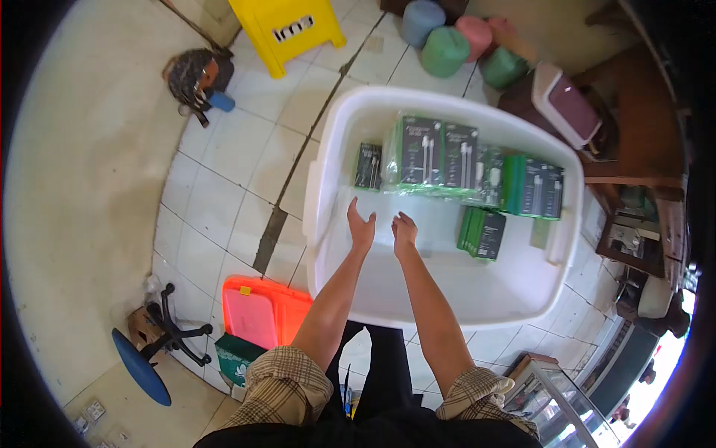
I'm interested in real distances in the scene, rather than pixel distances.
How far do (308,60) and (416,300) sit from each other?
3.111 ft

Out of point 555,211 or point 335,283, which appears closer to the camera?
point 335,283

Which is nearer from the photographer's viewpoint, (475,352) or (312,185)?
(312,185)

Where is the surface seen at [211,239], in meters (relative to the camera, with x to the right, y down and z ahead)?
(-0.650, 0.108, 0.884)

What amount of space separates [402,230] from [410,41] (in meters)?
0.82

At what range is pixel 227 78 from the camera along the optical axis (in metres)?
0.79

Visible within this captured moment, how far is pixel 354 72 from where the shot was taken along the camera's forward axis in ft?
2.64

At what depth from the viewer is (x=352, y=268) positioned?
0.39 m

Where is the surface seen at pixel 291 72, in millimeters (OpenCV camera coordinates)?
(-269, -604, 801)

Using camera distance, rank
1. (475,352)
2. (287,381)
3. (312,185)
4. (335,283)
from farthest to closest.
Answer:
1. (475,352)
2. (312,185)
3. (335,283)
4. (287,381)

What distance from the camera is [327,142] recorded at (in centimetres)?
43.6

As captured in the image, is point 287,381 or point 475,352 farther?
point 475,352

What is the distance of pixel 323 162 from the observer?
441mm

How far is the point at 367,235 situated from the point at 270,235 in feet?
1.78

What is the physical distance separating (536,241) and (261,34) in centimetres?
113.3

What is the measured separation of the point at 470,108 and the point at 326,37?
2.118 ft

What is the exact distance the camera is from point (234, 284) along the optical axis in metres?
0.89

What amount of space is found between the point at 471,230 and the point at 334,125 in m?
0.57

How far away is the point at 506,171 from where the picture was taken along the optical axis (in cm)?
53.8

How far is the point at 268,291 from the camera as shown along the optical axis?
2.928ft

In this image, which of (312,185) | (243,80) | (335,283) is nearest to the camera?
(335,283)

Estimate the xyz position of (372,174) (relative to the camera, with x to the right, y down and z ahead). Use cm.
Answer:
(5.7, -14.0, 76.2)

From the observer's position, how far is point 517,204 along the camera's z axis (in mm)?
497
